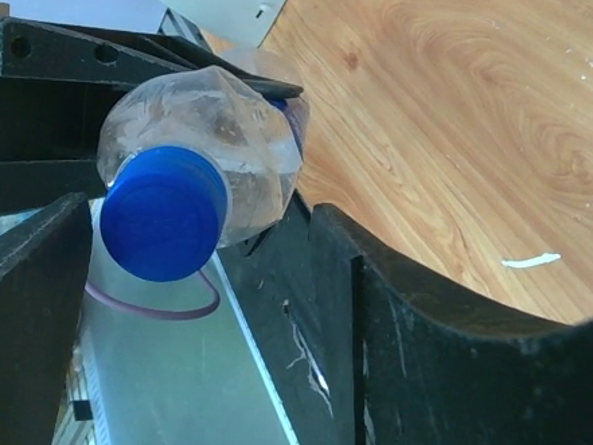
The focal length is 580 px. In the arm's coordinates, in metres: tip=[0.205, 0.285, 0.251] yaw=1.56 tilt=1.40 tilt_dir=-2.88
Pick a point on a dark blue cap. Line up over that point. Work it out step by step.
Dark blue cap: at (166, 202)
Spot straight below the gripper: (198, 207)
Gap right in the picture ≈ 0.009 m (measured parallel to the ground, though from here the point appears left of the landing spot)
Gap up in the picture ≈ -0.003 m
Picture right, in the arm's axes = (cos(yaw), sin(yaw)) = (cos(1.56), sin(1.56)) = (0.011, 1.000)
Picture up, in the arm's axes = (-sin(yaw), cos(yaw)) = (-1.000, 0.011)
Move = gap right × picture right + gap up × picture up = 0.009 × (0.011, 1.000) + (-0.003) × (-1.000, 0.011) = (0.003, 0.009) m
Goal = tip + move = (0.205, 0.285) + (0.003, 0.009) = (0.208, 0.294) m
Distance to move = √(0.003² + 0.009²) = 0.009 m
Already lined up (within 0.02 m)? 0.009 < 0.02, so yes
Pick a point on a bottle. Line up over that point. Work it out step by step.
Bottle: at (190, 124)
Spot straight below the gripper: (198, 207)
Gap right in the picture ≈ -0.013 m
Gap up in the picture ≈ 0.028 m
Picture right, in the arm's axes = (cos(yaw), sin(yaw)) = (cos(1.56), sin(1.56)) = (0.011, 1.000)
Picture up, in the arm's axes = (-sin(yaw), cos(yaw)) = (-1.000, 0.011)
Move = gap right × picture right + gap up × picture up = -0.013 × (0.011, 1.000) + 0.028 × (-1.000, 0.011) = (-0.028, -0.013) m
Goal = tip + move = (0.205, 0.285) + (-0.028, -0.013) = (0.177, 0.272) m
Distance to move = √((-0.028)² + (-0.013)²) = 0.031 m
Already lined up (within 0.02 m)? 0.031 ≥ 0.02, so no
